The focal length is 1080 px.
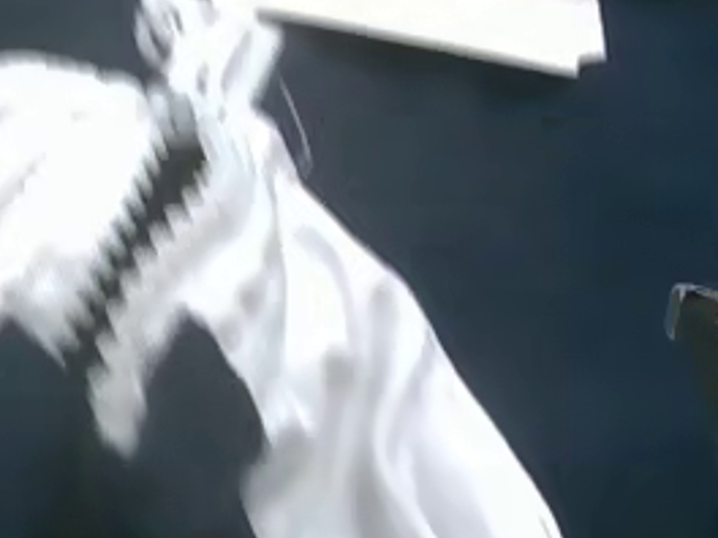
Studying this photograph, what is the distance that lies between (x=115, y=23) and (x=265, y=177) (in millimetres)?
43

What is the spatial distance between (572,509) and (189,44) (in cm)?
9.0

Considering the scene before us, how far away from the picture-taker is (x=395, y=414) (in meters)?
0.14

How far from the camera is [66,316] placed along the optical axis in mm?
128

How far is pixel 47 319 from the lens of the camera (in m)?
0.13

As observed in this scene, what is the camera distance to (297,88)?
0.17 metres

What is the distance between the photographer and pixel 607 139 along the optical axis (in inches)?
6.97

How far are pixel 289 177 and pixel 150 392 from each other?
42 millimetres

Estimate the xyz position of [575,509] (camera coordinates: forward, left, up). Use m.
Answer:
(0.141, -0.027, -0.030)

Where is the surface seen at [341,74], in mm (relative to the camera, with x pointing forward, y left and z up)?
(177, 3, 32)

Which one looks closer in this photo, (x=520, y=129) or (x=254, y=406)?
(x=254, y=406)

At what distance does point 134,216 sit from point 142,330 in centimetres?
1.7

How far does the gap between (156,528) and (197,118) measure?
0.06 m

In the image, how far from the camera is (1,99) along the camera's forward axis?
0.14m

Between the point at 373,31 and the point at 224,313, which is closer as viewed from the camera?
the point at 224,313

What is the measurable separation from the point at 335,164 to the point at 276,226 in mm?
27

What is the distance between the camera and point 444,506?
13.6 cm

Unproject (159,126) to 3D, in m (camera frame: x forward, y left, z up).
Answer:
(0.146, 0.028, 0.020)

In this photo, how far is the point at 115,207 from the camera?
0.14 m

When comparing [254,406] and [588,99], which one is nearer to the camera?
[254,406]

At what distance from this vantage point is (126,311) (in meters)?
0.13
